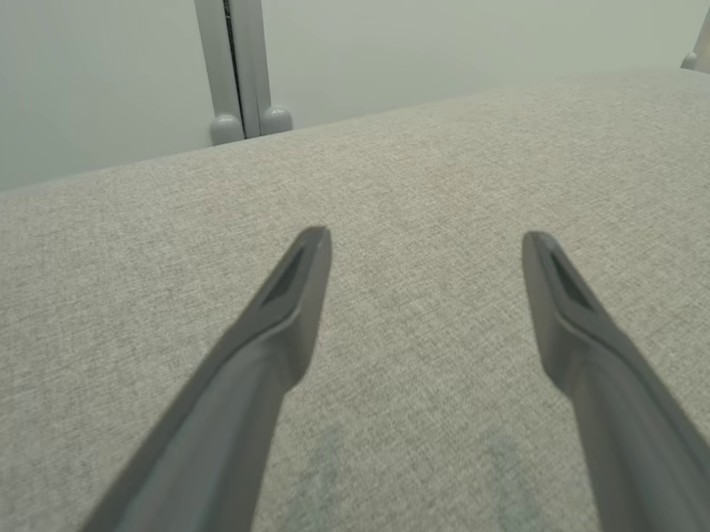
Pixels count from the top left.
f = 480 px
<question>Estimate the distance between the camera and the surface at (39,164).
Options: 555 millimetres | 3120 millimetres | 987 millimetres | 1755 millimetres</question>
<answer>555 millimetres</answer>
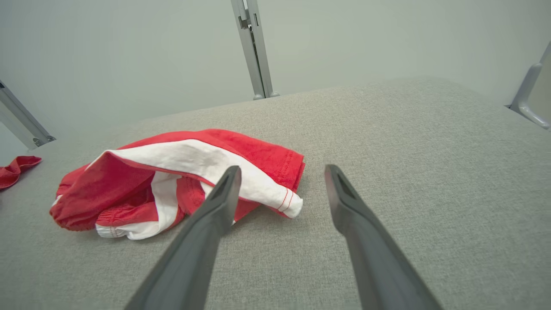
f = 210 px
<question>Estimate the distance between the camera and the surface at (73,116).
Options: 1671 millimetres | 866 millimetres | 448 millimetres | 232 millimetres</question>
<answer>866 millimetres</answer>
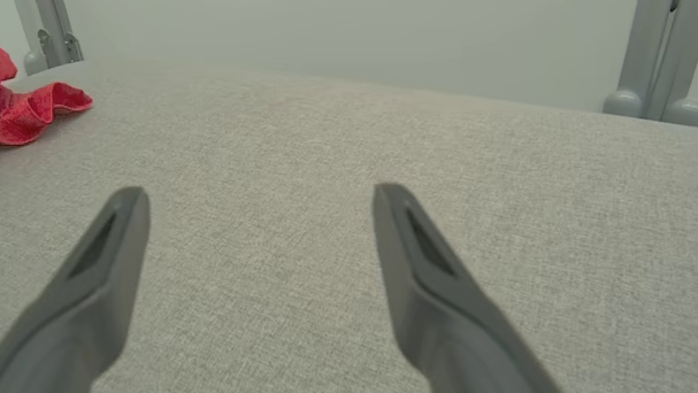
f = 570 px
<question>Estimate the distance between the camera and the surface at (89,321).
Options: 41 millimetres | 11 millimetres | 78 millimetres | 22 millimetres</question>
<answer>78 millimetres</answer>
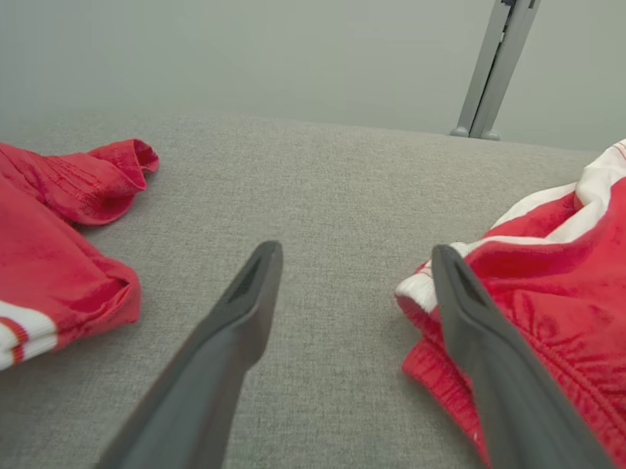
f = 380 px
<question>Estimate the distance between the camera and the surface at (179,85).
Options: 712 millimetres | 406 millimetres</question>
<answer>712 millimetres</answer>
